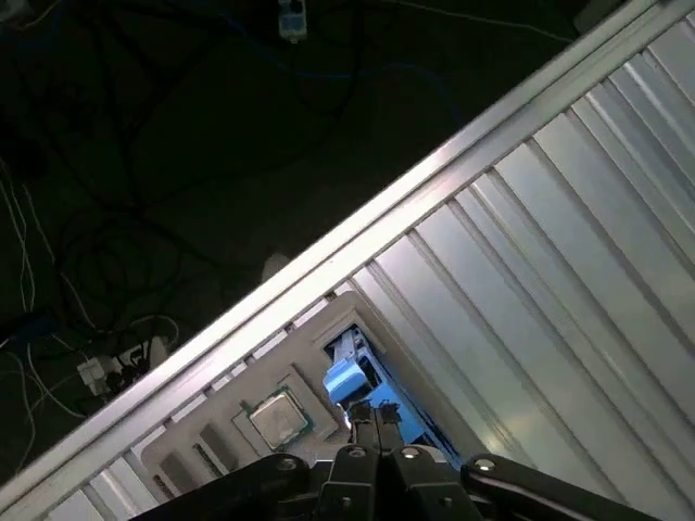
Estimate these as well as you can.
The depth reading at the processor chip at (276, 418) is twelve inches.
